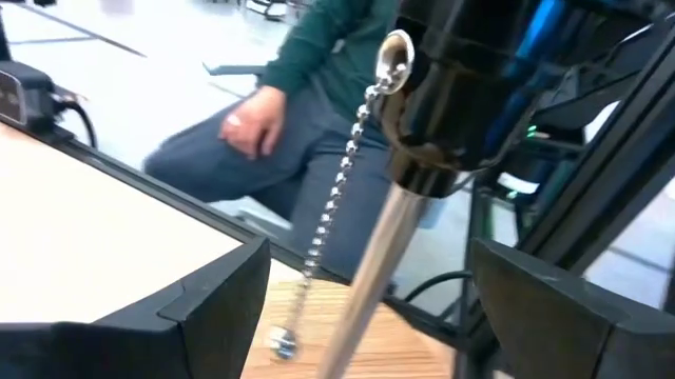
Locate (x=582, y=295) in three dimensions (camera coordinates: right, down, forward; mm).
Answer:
(48, 21, 68)

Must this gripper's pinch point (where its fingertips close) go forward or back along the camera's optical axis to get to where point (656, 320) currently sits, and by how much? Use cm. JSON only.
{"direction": "back", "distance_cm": 5.2}

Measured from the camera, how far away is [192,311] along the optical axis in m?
0.062

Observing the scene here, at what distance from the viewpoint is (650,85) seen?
0.496 feet

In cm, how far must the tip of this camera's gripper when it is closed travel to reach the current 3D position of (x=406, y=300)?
17.3

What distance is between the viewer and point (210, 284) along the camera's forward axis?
72mm

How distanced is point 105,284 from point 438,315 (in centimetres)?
22.8

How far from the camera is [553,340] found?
0.232 ft

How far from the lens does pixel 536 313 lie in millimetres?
76

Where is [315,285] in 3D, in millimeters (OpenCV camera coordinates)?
(-18, 69, 252)

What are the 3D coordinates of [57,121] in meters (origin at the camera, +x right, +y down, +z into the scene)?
(-0.266, -0.067, 0.317)

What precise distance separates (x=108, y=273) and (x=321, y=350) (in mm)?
144

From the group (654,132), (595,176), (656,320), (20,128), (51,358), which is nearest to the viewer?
(51,358)

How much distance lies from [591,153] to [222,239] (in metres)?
0.245

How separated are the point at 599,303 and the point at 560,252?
6.05 inches

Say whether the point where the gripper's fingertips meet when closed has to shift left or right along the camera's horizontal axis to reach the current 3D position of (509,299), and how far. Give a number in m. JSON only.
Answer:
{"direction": "right", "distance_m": 0.032}

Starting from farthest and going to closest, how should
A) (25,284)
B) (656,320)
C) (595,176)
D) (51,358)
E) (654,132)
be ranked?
(25,284)
(595,176)
(654,132)
(656,320)
(51,358)

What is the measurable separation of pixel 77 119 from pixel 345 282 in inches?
11.97

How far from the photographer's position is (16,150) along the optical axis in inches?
11.20

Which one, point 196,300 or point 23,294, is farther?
point 23,294

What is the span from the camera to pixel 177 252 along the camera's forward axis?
24.3cm

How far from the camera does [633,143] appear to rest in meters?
0.158

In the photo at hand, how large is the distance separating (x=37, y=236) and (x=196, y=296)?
23.3 centimetres

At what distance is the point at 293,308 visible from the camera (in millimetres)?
230

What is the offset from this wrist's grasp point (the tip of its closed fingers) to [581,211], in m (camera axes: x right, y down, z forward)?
(0.121, -0.009, 0.074)

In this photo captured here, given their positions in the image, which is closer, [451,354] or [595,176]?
[595,176]

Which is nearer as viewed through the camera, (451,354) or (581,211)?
(581,211)
